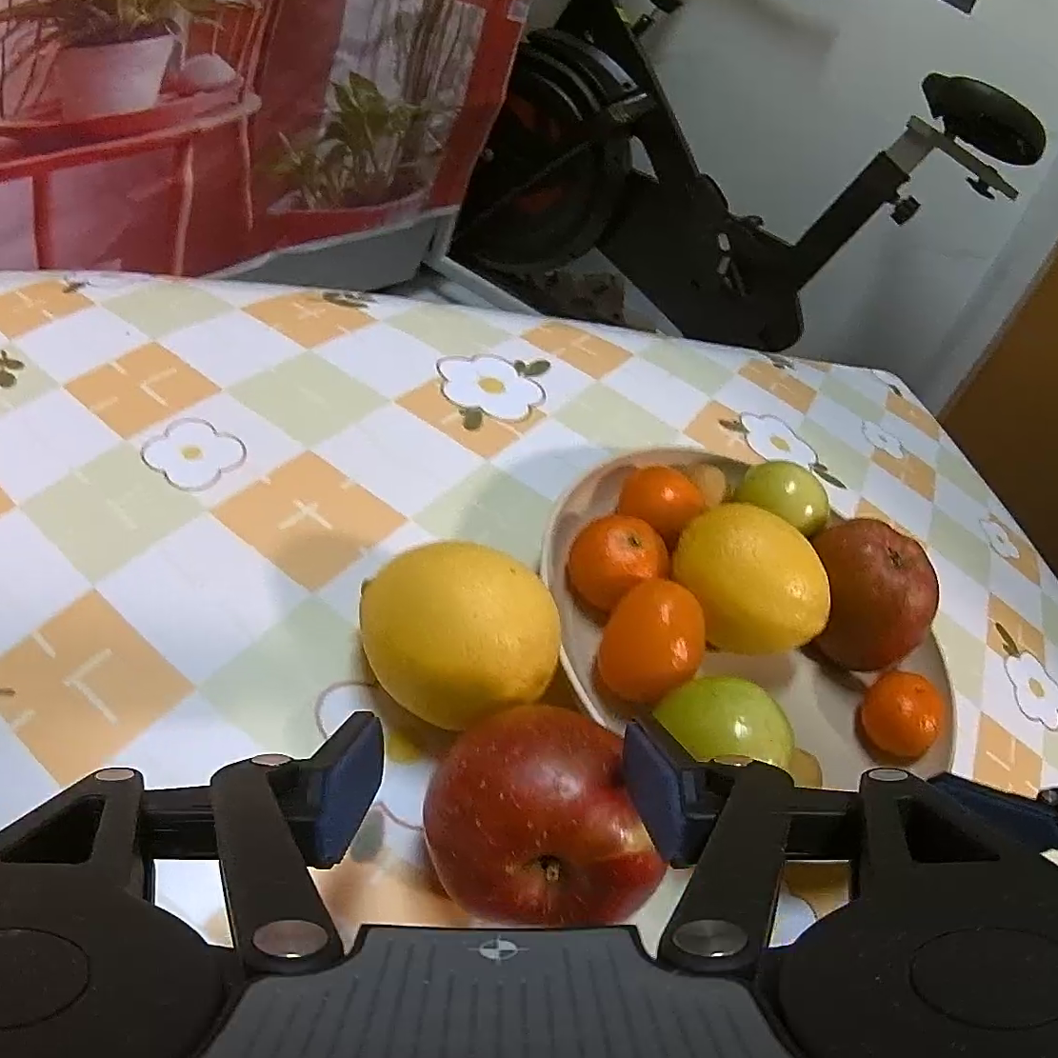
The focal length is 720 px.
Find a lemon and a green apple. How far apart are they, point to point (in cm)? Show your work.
Lemon: at (458, 624), depth ≈ 19.4 cm
Green apple: at (717, 718), depth ≈ 20.2 cm
Offset in the image plane ≈ 8.1 cm
Depth offset = 20.2 − 19.4 = 0.8 cm
Distance = √(offset in the image plane² + depth offset²) = √(8.1² + 0.8²) = 8.1 cm
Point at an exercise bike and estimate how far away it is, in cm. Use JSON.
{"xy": [559, 189], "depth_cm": 118.0}
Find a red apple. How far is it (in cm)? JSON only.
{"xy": [532, 826], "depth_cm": 15.8}
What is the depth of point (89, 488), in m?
0.244
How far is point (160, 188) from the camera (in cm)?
67.9
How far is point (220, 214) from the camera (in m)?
0.790
